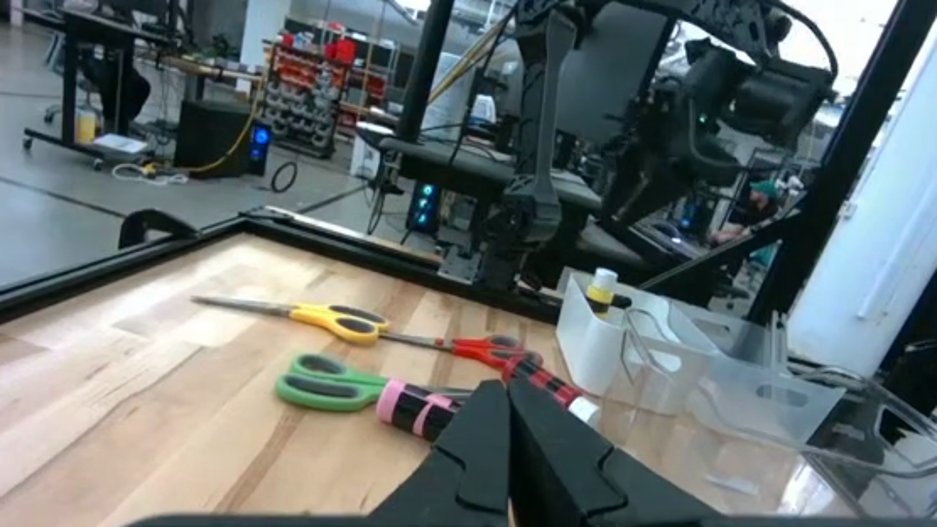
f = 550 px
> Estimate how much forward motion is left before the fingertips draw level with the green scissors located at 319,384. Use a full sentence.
The gripper's remaining advance to be level with the green scissors located at 319,384 is 28.3 cm.
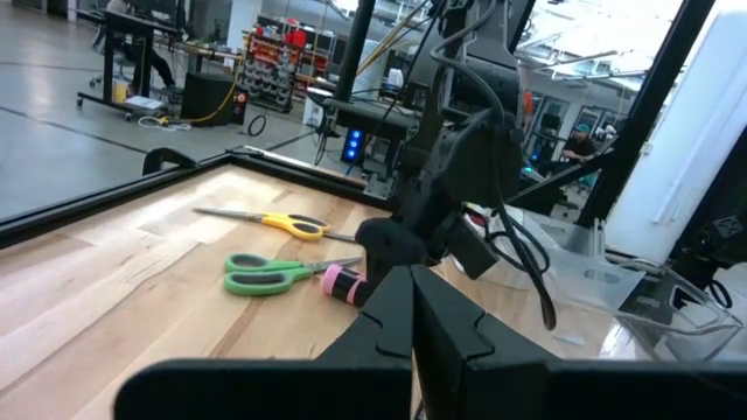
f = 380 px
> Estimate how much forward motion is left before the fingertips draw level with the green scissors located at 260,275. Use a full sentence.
The gripper's remaining advance to be level with the green scissors located at 260,275 is 25.9 cm.
